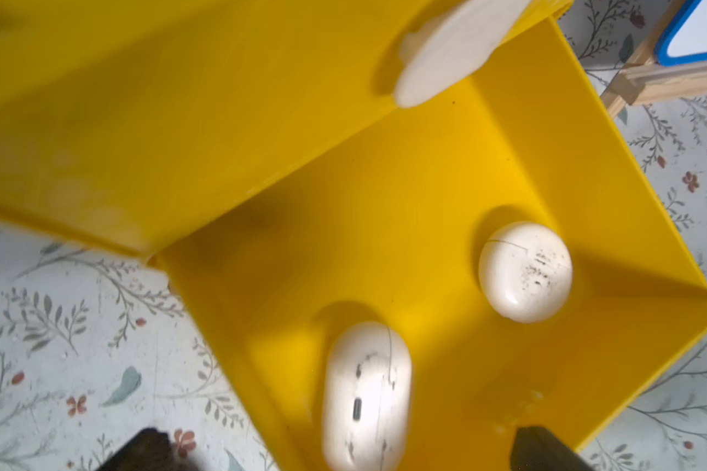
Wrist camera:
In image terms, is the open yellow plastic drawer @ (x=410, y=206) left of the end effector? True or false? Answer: false
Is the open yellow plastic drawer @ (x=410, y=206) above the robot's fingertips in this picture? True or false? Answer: true
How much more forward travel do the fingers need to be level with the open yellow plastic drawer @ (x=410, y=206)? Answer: 11.8 cm
